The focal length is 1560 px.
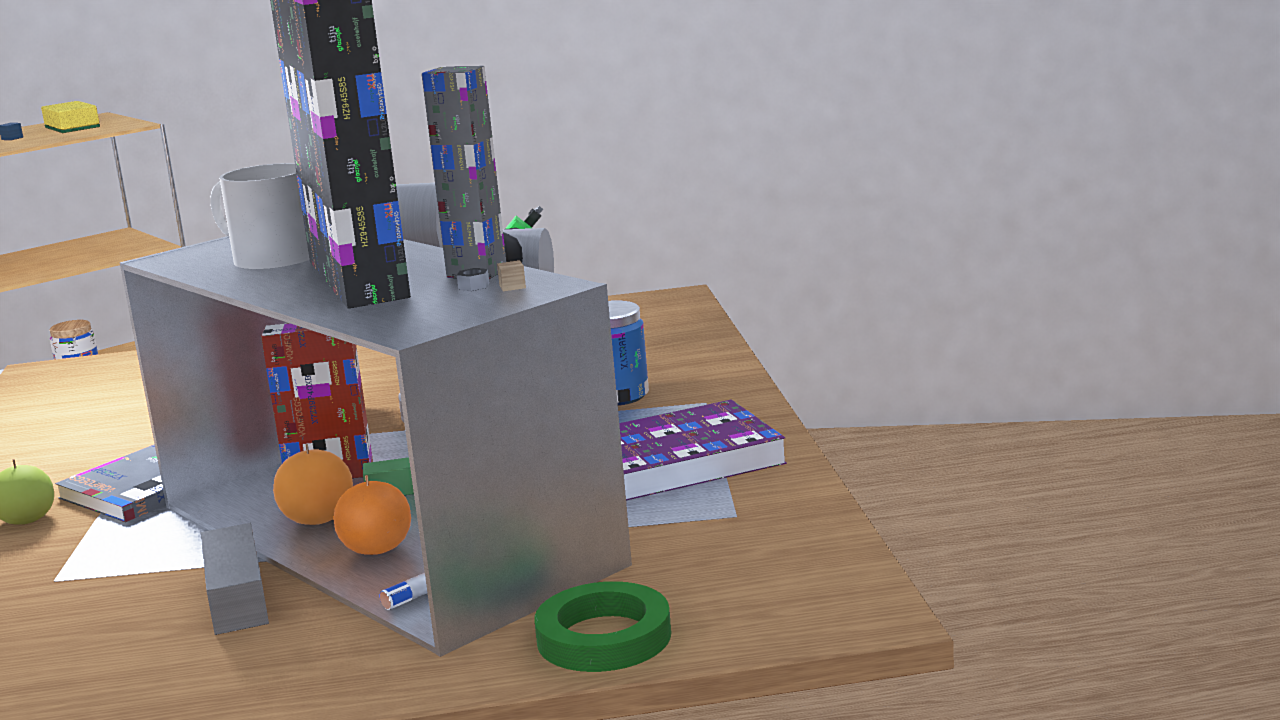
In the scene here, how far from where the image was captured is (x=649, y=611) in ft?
4.312

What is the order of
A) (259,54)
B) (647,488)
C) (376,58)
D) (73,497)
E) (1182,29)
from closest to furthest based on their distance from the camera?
1. (376,58)
2. (647,488)
3. (73,497)
4. (1182,29)
5. (259,54)

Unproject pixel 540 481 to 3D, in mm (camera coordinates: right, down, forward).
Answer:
(-87, 106, 1357)

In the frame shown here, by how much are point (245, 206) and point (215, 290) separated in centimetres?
9.7

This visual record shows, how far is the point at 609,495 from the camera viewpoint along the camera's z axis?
141.7cm

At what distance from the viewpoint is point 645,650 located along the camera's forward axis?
1.281m

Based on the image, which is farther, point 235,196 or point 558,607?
point 235,196

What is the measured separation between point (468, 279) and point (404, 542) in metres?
0.302

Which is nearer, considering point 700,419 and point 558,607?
point 558,607

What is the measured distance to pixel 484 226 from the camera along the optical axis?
140.0 centimetres

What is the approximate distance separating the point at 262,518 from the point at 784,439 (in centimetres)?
56.7

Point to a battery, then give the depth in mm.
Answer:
(403, 592), 1392 mm

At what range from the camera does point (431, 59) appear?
4117 millimetres

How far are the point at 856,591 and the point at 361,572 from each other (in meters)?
0.464

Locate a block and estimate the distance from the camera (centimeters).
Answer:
(233, 579), 139.1 centimeters

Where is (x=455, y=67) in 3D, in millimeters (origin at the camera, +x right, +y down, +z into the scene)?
(-164, -260, 1386)

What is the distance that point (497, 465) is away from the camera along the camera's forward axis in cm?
132.1

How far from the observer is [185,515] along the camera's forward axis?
1.646 m

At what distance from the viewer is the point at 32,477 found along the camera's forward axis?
5.407 feet
